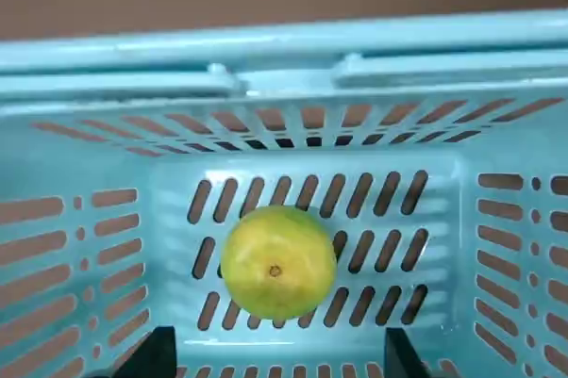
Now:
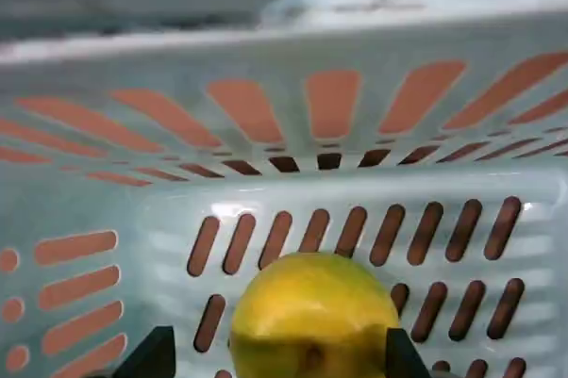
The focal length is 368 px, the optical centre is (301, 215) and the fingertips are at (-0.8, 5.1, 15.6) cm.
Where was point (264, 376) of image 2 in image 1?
[243, 287]
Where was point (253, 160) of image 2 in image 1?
[235, 142]
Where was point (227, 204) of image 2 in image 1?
[217, 171]
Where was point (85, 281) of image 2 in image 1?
[114, 223]
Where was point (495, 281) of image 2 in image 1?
[408, 230]
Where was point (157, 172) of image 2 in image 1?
[169, 147]
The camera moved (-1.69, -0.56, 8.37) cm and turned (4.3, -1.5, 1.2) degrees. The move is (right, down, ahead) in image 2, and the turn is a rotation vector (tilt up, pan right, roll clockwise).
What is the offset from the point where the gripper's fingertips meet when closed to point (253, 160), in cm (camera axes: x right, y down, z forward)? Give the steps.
Same point in image 1: (235, 142)
Lens distortion: small, but there's too little parallax to triangulate reliably
Depth by eye ~ 15.0 cm
Right of the camera = (x - centre x) * depth / focal length = (253 - 301) * 15.0 / 368 = -2.0 cm
Down from the camera = (y - centre y) * depth / focal length = (160 - 215) * 15.0 / 368 = -2.2 cm
Offset = (right, down, depth) - fingertips = (-2.0, -2.2, 15.0) - (-0.8, 5.1, 15.6) = (-1.2, -7.3, -0.6) cm
Between the fingers? no
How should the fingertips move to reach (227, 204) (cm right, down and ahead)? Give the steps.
Same point in image 1: (217, 171)
Lens distortion: small
Corrected for the turn = (217, 171) rotated by (-4.3, 1.5, -1.2) degrees = (227, 201)
Shift in y = 201 - 204 = -3 px, too small to triangulate
Depth by eye ~ 21.7 cm
Right of the camera = (x - centre x) * depth / focal length = (227 - 301) * 21.7 / 368 = -4.4 cm
Down from the camera = (y - centre y) * depth / focal length = (204 - 215) * 21.7 / 368 = -0.6 cm
Offset = (right, down, depth) - fingertips = (-4.4, -0.6, 21.7) - (-0.8, 5.1, 15.6) = (-3.6, -5.7, 6.1) cm
Between the fingers? no
